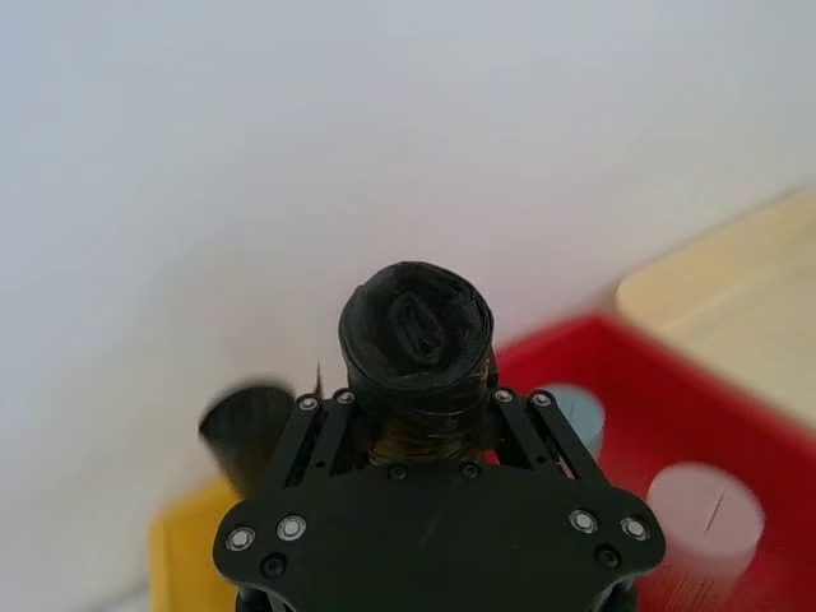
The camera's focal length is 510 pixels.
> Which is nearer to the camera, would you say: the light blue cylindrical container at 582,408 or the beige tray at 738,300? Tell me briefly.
the light blue cylindrical container
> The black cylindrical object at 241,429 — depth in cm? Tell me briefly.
About 22.2 cm.
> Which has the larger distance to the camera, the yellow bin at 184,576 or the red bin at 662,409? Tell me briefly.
That's the red bin.
